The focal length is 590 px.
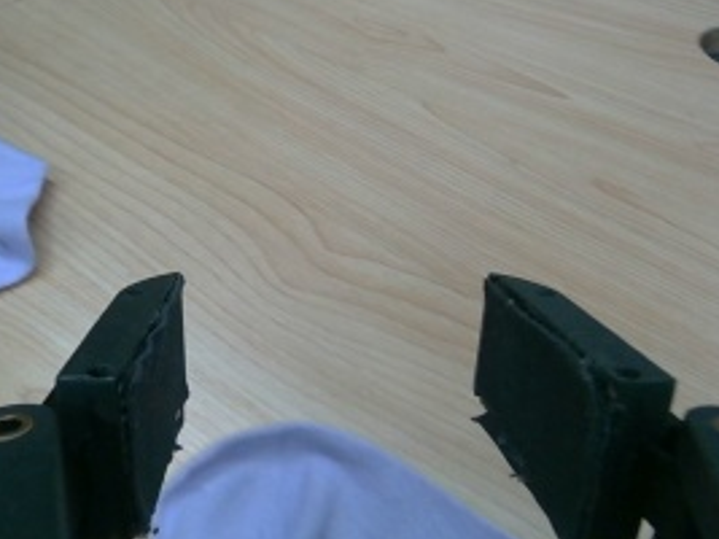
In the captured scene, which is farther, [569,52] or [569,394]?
[569,52]

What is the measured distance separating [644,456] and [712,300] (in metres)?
0.192

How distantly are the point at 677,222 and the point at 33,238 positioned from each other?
0.896 ft

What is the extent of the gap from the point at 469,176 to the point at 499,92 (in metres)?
0.068

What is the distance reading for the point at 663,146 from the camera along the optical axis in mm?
297

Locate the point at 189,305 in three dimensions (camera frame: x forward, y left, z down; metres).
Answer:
(0.218, 0.065, 0.014)

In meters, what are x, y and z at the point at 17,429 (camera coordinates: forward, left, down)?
(0.062, 0.039, 0.018)

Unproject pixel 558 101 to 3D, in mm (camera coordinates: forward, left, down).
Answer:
(315, -100, -86)

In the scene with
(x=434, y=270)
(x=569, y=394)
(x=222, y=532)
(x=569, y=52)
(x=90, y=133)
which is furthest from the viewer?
(x=569, y=52)

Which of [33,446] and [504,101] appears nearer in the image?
[33,446]

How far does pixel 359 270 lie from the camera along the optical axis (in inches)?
9.28

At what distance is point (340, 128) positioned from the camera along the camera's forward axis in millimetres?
290

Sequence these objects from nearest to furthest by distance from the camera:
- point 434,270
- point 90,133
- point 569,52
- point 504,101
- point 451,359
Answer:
point 451,359 < point 434,270 < point 90,133 < point 504,101 < point 569,52

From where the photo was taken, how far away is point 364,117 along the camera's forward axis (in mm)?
297

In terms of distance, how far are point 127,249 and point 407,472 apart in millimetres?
141

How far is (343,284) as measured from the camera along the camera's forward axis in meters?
0.231

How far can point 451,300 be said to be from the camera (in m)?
0.230

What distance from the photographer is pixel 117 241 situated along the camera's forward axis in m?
0.235

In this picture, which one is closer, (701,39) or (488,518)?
(488,518)

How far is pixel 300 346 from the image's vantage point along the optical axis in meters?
0.211

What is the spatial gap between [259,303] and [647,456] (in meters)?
0.164

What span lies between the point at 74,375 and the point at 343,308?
16.0cm

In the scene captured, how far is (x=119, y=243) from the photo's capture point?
9.22 inches
